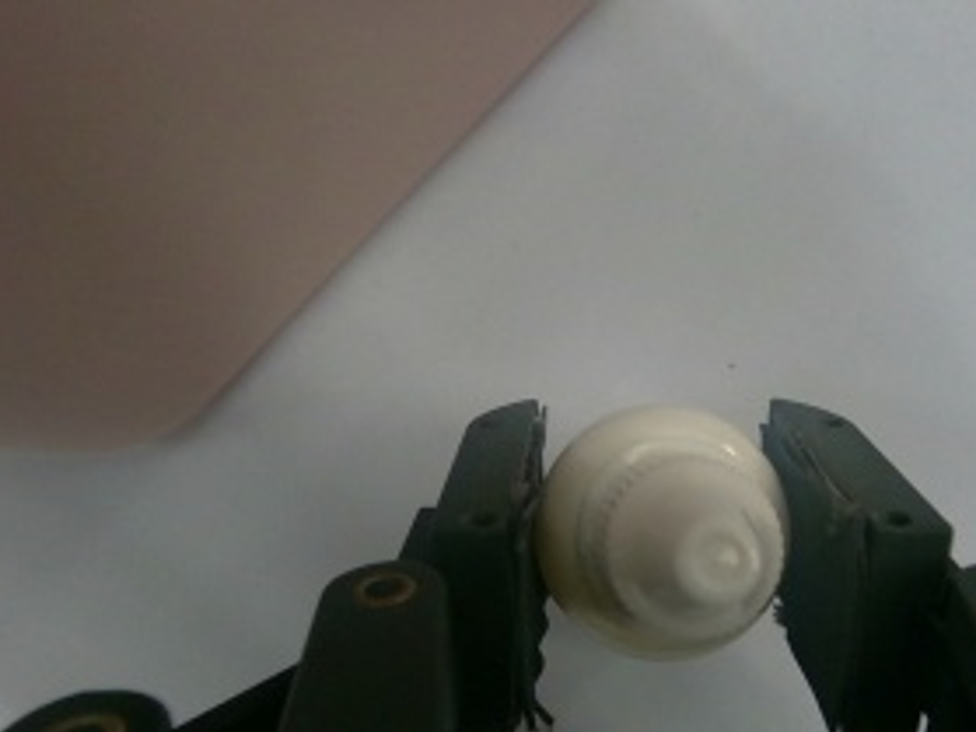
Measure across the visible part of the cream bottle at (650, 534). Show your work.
Actual span ~ 2.6 cm
Opposite edges: (540, 534), (785, 534)
Span in pixels = 785 - 540 = 245 px
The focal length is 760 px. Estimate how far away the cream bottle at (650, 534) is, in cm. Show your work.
Depth = focal length * actual span / span in pixels = 760 * 2.6 / 245 = 8.1 cm
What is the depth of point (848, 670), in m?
0.076
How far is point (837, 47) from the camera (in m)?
0.150
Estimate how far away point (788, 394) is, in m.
0.144
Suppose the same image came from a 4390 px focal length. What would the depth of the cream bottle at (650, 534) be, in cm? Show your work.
Depth = focal length * actual span / span in pixels = 4390 * 2.6 / 245 = 46.6 cm
